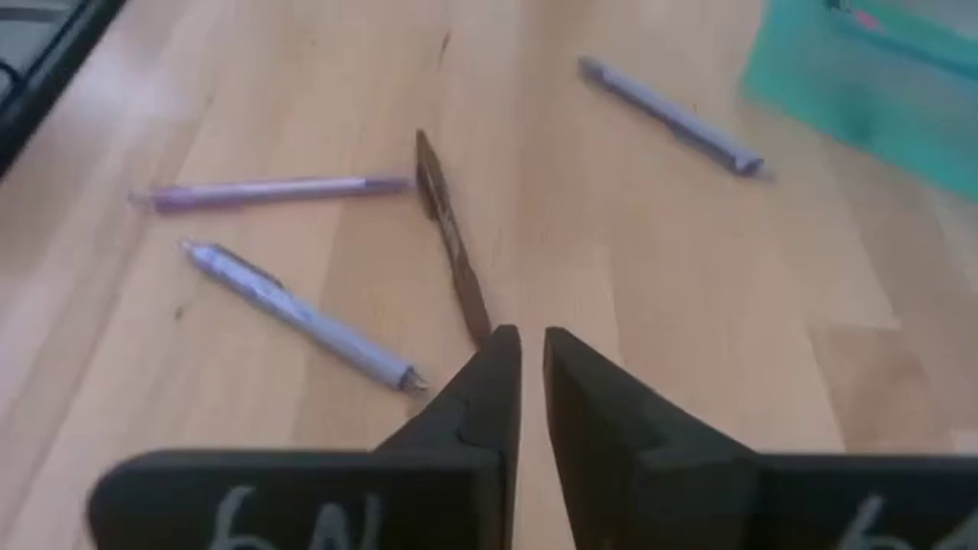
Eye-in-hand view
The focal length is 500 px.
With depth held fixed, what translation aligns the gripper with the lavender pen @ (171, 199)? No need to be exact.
18 centimeters to the left / 0 centimeters up
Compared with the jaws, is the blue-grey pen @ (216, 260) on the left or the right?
Left
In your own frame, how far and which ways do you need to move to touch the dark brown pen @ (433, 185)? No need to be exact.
4 centimeters to the left / 1 centimeter up / 18 centimeters forward
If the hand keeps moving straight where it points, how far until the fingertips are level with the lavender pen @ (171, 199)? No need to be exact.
16 centimeters
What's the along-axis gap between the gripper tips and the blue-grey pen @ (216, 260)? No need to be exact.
13 centimeters
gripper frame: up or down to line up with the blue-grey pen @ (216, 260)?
Down
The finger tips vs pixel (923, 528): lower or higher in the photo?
Higher
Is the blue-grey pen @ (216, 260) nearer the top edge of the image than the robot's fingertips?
Yes
